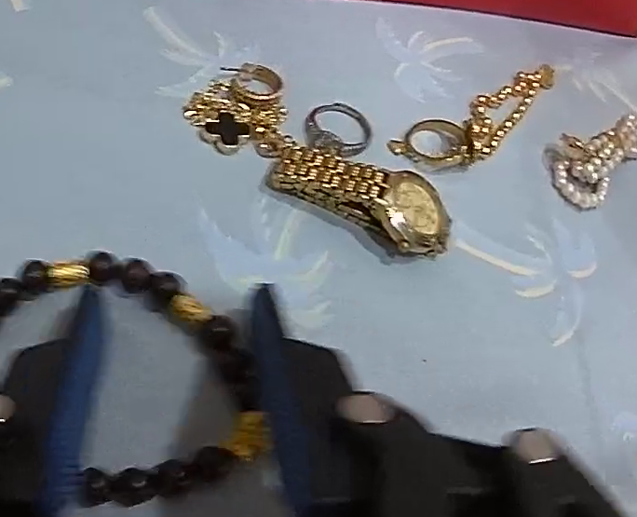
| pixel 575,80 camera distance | 22 cm |
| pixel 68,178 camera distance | 14 cm |
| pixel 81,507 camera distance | 10 cm |
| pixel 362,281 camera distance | 15 cm |
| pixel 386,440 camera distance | 8 cm |
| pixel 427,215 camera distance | 15 cm |
